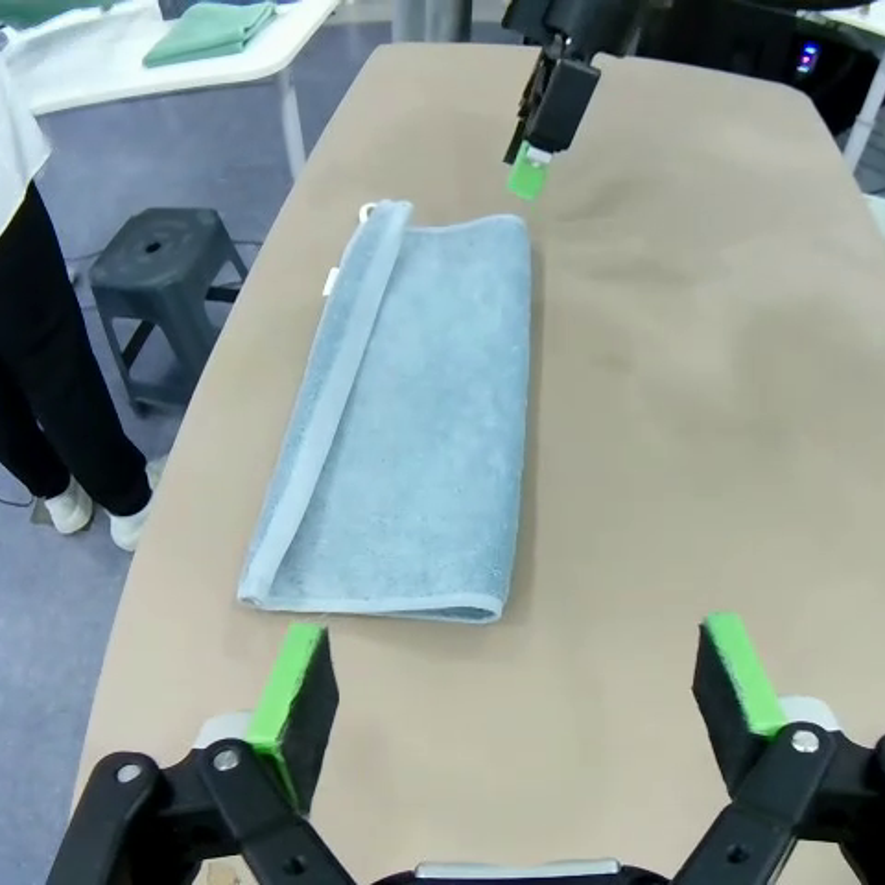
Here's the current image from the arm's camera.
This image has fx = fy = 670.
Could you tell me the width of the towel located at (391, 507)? about 15.7 cm
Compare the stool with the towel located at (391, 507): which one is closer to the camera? the towel
